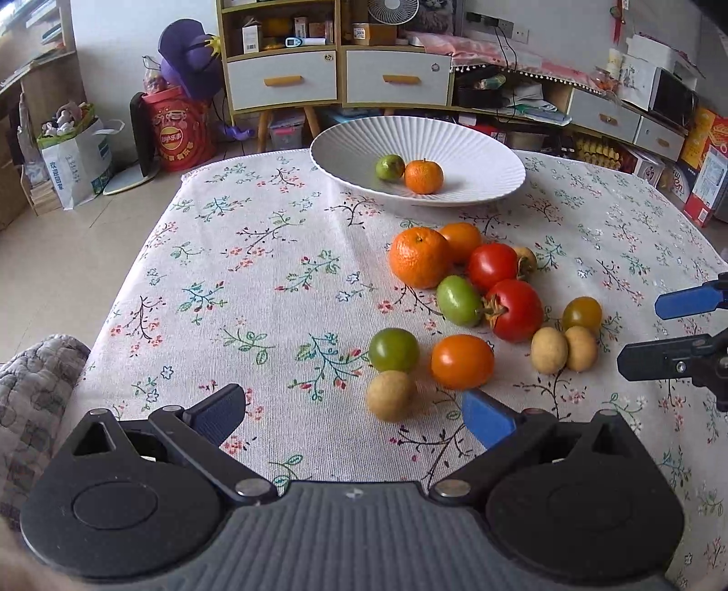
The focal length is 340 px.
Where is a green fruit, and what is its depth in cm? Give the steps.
Location: (392, 348)
Edge pixels: (369, 349), (418, 350)
Size in pixels = √((418 - 369)² + (350 - 349)²) = 49 px
Real size ≈ 2.6 cm
Depth = focal length · real size / size in pixels = 340 · 2.6 / 49 = 18.0 cm
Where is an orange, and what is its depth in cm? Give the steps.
Location: (421, 263)
Edge pixels: (388, 258), (450, 258)
Size in pixels = 450 - 388 = 62 px
Real size ≈ 4.0 cm
Depth = focal length · real size / size in pixels = 340 · 4.0 / 62 = 21.9 cm
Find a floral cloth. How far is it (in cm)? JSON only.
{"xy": [261, 282], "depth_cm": 23.4}
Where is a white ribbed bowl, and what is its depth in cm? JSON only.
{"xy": [481, 171], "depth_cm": 30.5}
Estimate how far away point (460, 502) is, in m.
0.06
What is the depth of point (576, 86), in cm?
89.8
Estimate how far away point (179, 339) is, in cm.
20.1
